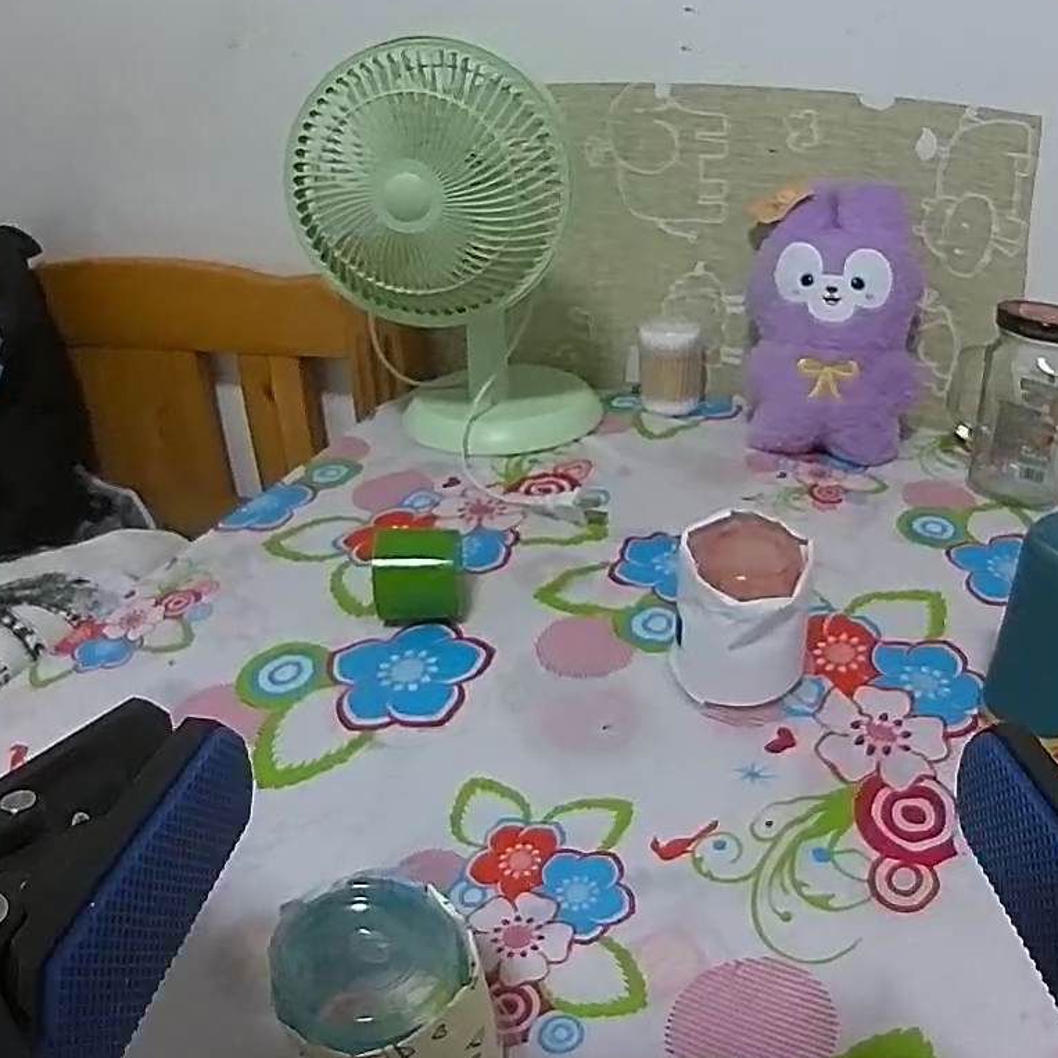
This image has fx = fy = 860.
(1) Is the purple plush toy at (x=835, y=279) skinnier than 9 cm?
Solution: Nope
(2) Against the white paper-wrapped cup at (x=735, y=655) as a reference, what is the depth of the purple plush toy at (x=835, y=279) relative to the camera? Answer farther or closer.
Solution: Farther
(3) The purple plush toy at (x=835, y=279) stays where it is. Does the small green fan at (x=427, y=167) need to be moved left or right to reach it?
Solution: Right
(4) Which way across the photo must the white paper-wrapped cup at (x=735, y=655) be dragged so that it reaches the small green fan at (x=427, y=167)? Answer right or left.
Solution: Left
